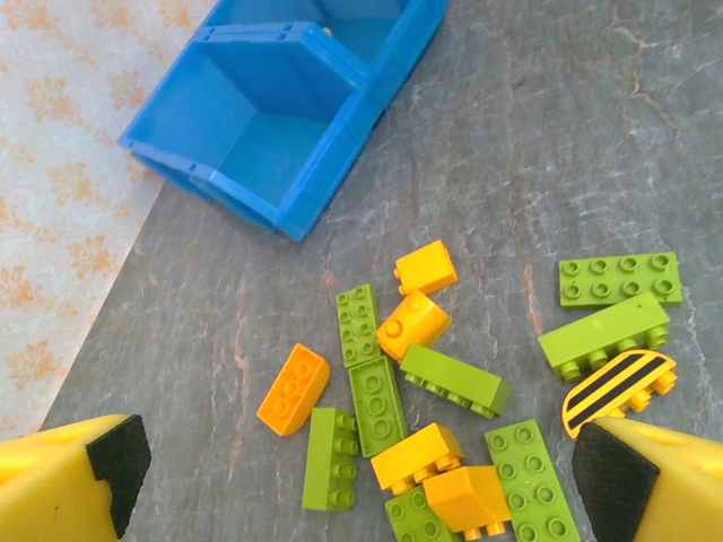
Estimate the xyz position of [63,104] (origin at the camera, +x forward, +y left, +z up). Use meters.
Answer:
(0.522, 0.347, 0.199)

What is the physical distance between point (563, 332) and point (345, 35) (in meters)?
0.459

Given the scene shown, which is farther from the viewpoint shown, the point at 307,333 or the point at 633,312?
the point at 307,333

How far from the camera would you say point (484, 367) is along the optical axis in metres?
0.296

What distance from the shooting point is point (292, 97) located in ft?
1.589

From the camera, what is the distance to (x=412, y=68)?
0.459 metres

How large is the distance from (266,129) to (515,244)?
1.163 feet

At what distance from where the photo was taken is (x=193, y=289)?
1.598 feet

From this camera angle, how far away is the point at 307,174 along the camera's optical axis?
386 millimetres

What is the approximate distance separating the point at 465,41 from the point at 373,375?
0.340m

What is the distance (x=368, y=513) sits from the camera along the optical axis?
0.294 m

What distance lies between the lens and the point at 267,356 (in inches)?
15.57

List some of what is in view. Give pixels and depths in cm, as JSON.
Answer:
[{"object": "curved yellow-orange striped brick", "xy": [619, 384], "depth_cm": 22.7}]

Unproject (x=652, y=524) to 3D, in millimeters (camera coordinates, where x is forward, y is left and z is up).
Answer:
(71, -48, -41)

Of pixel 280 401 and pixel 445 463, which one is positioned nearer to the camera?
pixel 445 463

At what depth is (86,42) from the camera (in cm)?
53.5

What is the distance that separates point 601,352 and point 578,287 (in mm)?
49

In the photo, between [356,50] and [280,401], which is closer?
[280,401]
